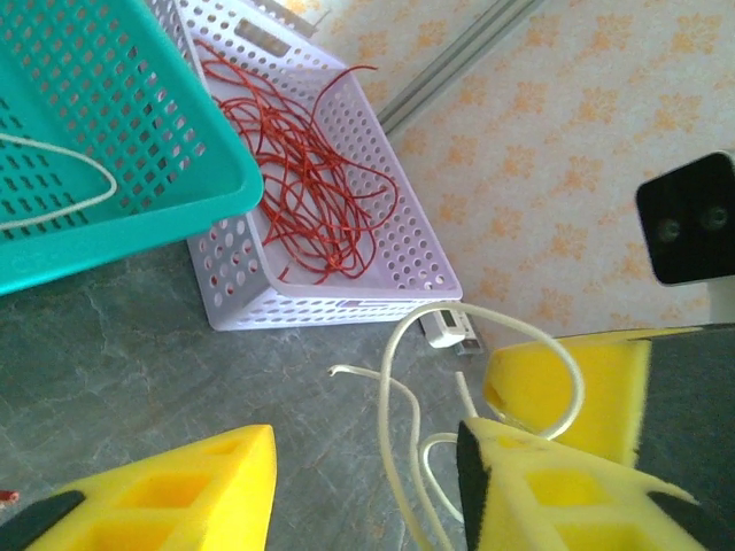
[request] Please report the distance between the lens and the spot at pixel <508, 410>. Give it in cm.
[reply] approx. 12.1 cm
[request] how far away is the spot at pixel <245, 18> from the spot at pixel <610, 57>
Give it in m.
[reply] approx. 0.473 m
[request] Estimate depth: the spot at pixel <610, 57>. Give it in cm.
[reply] approx. 59.7 cm
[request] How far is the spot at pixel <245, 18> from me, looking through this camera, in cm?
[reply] approx. 45.7 cm
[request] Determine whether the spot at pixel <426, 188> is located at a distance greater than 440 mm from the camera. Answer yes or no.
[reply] yes
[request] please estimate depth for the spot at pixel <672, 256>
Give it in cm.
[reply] approx. 16.5 cm
